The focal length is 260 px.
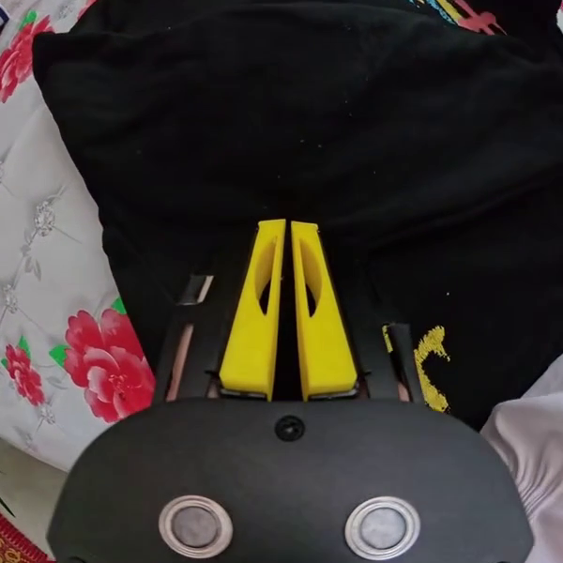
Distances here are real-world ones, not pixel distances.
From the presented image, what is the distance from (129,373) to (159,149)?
0.209 m

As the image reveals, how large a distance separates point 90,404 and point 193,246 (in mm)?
239

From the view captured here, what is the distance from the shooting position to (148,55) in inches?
6.05

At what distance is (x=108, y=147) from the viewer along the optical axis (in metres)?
0.164

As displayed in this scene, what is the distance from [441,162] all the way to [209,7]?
0.245m

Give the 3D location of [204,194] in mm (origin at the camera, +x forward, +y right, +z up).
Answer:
(174, -55, 59)

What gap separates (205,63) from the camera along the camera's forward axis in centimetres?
15.2

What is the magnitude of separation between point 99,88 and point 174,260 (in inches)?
6.50

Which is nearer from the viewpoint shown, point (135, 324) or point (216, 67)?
point (216, 67)

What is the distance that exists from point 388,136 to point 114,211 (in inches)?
8.45

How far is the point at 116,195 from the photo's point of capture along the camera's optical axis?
0.174m

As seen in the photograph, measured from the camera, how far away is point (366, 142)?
162 mm

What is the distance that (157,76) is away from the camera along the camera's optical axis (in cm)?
15.5

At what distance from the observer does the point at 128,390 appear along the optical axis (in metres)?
0.238

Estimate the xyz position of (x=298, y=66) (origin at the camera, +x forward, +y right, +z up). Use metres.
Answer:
(0.152, 0.011, 0.158)

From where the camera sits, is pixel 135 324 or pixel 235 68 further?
pixel 135 324

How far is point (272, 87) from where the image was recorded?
0.155 m

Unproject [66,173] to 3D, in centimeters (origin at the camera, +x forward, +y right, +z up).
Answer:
(20.1, -22.2, 9.5)

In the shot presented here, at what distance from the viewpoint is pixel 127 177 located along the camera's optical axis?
0.170 meters

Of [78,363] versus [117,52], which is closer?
[117,52]

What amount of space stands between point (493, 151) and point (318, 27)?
18.0 centimetres
